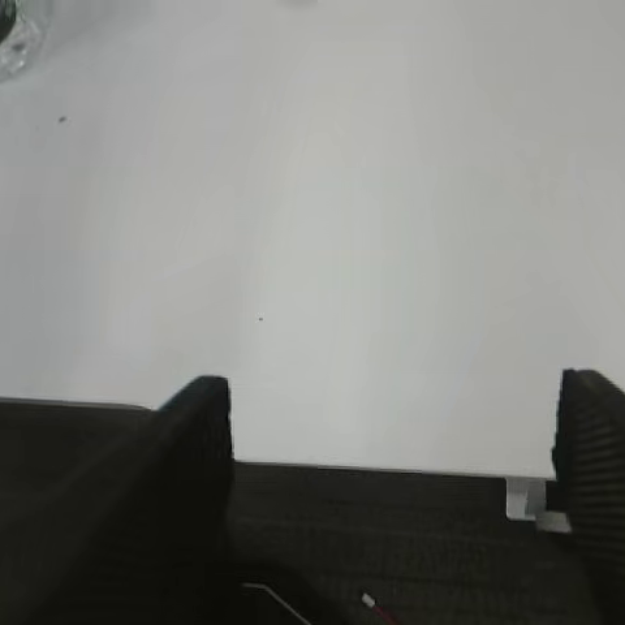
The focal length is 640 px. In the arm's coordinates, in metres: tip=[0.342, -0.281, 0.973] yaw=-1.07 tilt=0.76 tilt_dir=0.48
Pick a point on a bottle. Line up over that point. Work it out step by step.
Bottle: at (14, 22)
Where the gripper would land: (383, 476)
Gap right in the picture ≈ -0.215 m
Gap up in the picture ≈ 0.260 m
Picture right, in the arm's axes = (cos(yaw), sin(yaw)) = (cos(-1.07), sin(-1.07)) = (0.480, -0.877)
Picture up, in the arm's axes = (-sin(yaw), cos(yaw)) = (0.877, 0.480)
Move = gap right · picture right + gap up · picture up = -0.215 · (0.480, -0.877) + 0.260 · (0.877, 0.480) = (0.125, 0.313) m
Goal = tip + move = (0.342, -0.281) + (0.125, 0.313) = (0.467, 0.032) m
Length of the move = √(0.125² + 0.313²) = 0.337 m
Lined up before the move (within 0.02 m)? 0.337 ≥ 0.02, so no
